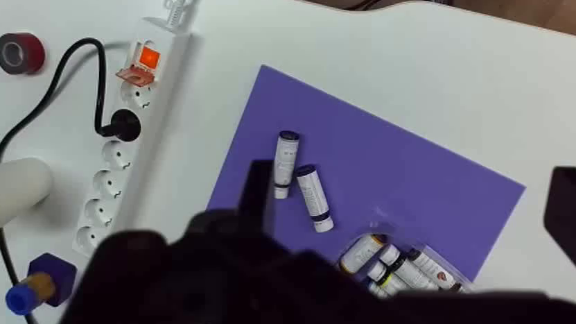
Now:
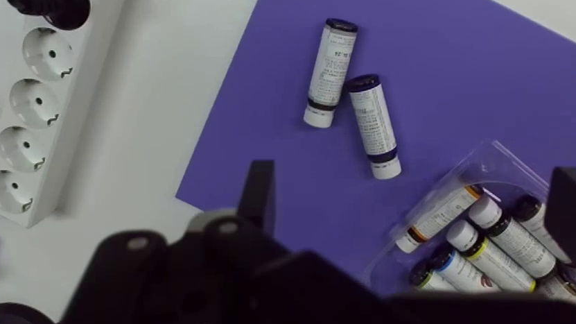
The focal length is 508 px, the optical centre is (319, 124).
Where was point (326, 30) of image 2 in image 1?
[279, 139]
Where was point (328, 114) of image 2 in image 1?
[284, 190]
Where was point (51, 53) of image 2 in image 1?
[118, 154]
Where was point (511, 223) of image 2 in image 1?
[406, 261]
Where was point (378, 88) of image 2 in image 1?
[314, 173]
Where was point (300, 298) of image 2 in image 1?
on the gripper
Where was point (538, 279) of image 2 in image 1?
hidden
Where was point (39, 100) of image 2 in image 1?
[109, 182]
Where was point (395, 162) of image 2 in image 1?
[328, 220]
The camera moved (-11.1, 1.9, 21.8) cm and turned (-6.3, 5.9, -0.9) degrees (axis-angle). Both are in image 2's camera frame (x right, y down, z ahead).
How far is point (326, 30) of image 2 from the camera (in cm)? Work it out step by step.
In image 1: (279, 139)
Lens distortion: small
Without the rotation = (279, 139) rotated by (6.3, -5.9, 0.9) degrees = (226, 82)
Disparity in x = 226 - 326 = -100 px
Pixels from centre = 226 - 319 = -93 px
Depth = (focal length * move right - pixels from centre * move ahead) / disparity = (508 * (-11.1) - (-93) * 21.8) / (-100) = (-5638.8 - (-2027.4)) / (-100) = -3611.4 / (-100) = 36.1 cm
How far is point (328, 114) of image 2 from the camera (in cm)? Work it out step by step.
In image 1: (284, 190)
Lens distortion: small
Without the rotation = (284, 190) rotated by (6.3, -5.9, 0.9) degrees = (231, 133)
Disparity in x = 231 - 328 = -97 px
Pixels from centre = 231 - 319 = -88 px
Depth = (focal length * move right - pixels from centre * move ahead) / disparity = (508 * (-11.1) - (-88) * 21.8) / (-97) = (-5638.8 - (-1918.4)) / (-97) = -3720.4 / (-97) = 38.4 cm
